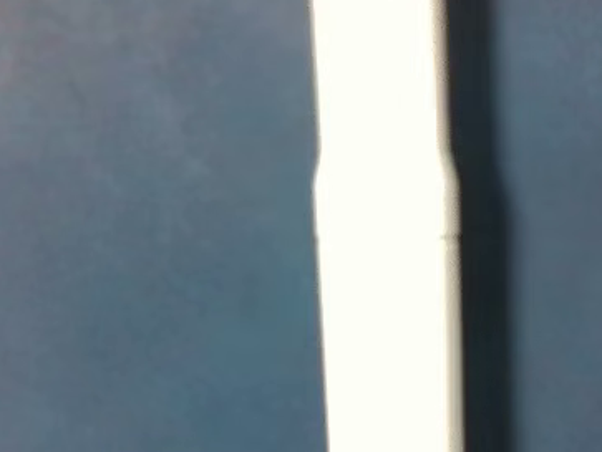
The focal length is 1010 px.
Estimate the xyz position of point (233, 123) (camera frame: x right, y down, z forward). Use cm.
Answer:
(-0.9, -1.3, 13.3)

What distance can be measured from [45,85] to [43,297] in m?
0.029

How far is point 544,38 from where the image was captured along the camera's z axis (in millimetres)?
120

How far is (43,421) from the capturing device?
14.4 centimetres

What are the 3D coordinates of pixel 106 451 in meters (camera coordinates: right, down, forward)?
(-0.027, 0.032, 0.142)

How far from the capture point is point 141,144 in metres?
0.136

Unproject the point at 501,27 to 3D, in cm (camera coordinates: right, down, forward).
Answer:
(2.4, -2.4, 12.2)

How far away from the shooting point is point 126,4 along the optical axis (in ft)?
0.436

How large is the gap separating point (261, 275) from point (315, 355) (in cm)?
1.3

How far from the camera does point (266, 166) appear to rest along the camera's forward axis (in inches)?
5.23

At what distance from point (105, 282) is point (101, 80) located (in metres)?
0.027

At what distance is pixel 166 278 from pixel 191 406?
0.018 metres

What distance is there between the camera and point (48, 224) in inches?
5.47

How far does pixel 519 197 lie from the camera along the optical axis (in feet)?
0.411

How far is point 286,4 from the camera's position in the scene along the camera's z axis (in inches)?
5.11

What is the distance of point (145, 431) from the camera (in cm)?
14.1

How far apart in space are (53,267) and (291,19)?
0.047 m

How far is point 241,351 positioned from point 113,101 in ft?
0.122
